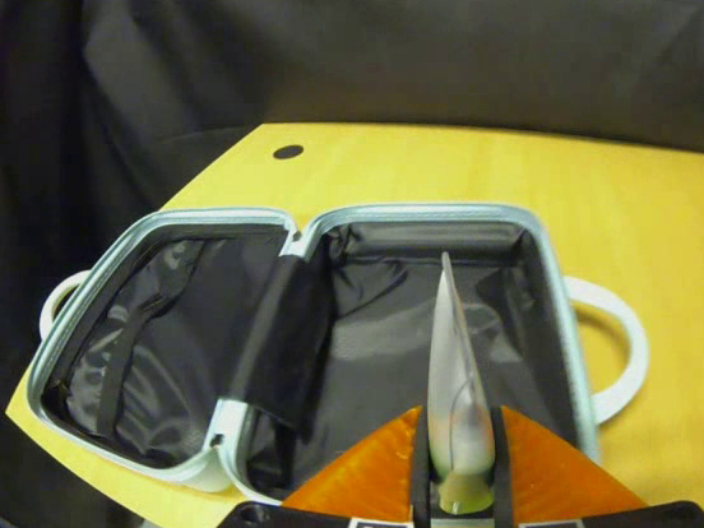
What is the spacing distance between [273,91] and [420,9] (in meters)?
0.324

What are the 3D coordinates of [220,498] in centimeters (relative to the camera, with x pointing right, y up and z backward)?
(-11.5, -19.6, -25.0)

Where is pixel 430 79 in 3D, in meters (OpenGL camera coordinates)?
(0.116, 0.353, -0.615)

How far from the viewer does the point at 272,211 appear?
0.420 meters

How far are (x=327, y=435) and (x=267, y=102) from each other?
687 millimetres

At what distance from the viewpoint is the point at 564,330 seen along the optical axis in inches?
9.59

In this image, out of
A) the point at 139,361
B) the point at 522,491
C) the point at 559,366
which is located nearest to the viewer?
the point at 522,491

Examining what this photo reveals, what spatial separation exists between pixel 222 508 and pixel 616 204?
0.581m

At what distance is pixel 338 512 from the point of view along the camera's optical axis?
0.079 m

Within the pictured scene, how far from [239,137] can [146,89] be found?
10.80 inches

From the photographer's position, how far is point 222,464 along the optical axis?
0.712 feet

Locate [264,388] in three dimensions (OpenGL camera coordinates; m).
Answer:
(-0.062, -0.092, -0.258)

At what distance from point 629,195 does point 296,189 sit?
1.568 ft

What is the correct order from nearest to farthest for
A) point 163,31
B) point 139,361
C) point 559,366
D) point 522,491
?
1. point 522,491
2. point 559,366
3. point 139,361
4. point 163,31

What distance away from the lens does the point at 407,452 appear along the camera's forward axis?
0.107 m

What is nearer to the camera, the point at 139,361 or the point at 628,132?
the point at 139,361

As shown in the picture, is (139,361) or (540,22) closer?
(139,361)

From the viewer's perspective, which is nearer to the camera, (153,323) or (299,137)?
(153,323)

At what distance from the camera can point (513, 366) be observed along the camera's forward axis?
294 mm

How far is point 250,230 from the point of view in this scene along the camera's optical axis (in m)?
0.428

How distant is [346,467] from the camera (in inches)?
3.97

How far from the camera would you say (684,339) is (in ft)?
0.914

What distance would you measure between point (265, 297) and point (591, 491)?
0.278 metres
